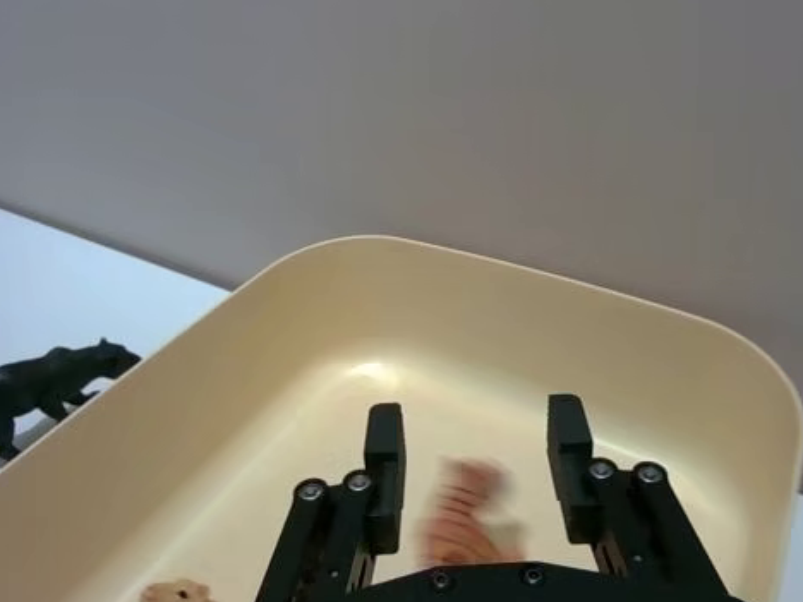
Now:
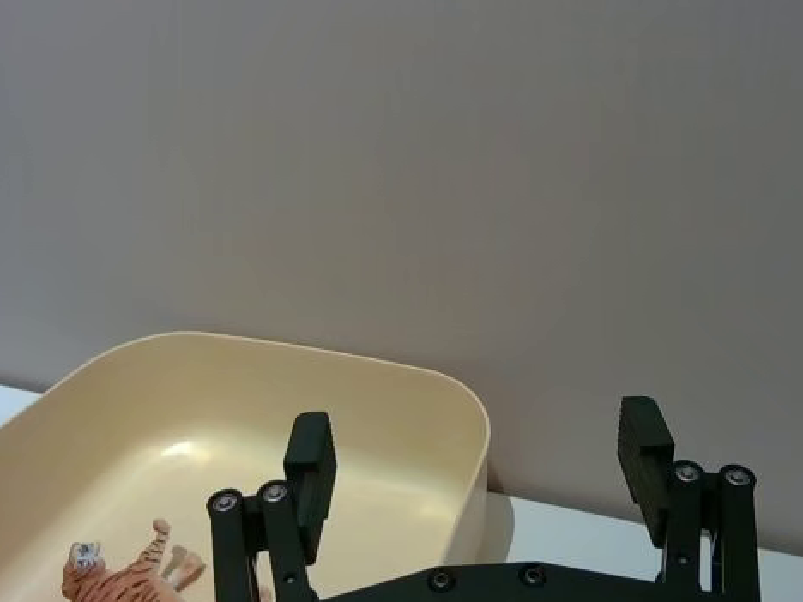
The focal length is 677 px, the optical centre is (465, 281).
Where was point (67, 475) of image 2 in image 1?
[247, 390]
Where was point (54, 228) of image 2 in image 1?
[238, 100]
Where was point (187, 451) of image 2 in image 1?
[374, 374]
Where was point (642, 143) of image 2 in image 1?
out of view
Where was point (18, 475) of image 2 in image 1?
[197, 387]
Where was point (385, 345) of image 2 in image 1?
[639, 276]
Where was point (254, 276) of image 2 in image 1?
[475, 173]
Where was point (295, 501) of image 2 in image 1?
on the gripper
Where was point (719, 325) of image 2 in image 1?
out of view
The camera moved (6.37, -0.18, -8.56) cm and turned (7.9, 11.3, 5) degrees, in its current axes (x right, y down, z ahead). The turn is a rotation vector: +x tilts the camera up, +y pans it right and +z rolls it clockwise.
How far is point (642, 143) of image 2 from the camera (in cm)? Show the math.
In image 1: out of view, so can't triangulate
Depth by eye ≈ 28.6 cm
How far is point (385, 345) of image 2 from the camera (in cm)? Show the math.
In image 1: (639, 276)
Lens distortion: small
Without the rotation = (639, 276) rotated by (-7.9, -11.3, -5) degrees = (505, 360)
Disparity in x = 505 − 385 = 120 px
Pixels from centre = 505 − 465 = 40 px
Depth = (focal length × move right − pixels from centre × move ahead) ÷ disparity = (677 × 6.37 − 40 × (-8.56)) ÷ 120 = (4312.49 − (-342.4)) ÷ 120 = 4654.89 ÷ 120 = 38.8 cm
